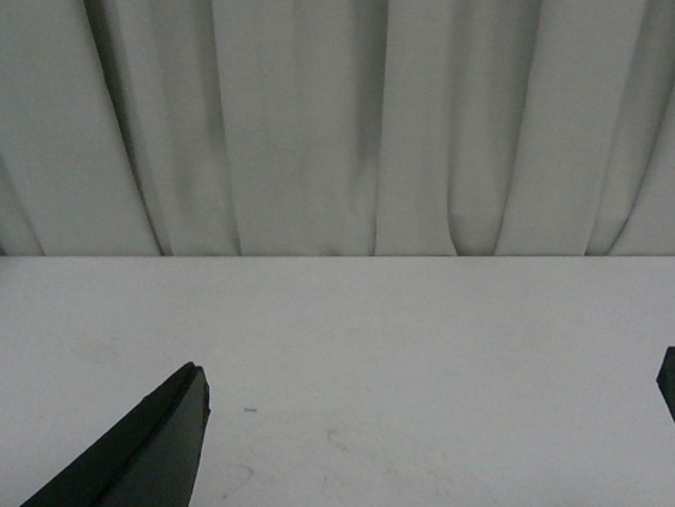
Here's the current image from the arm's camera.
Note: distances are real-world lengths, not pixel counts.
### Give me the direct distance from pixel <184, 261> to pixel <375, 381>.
roughly 28.2 cm

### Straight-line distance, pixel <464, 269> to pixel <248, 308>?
roughly 23.3 cm

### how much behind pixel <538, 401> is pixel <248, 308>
roughly 11.7 cm

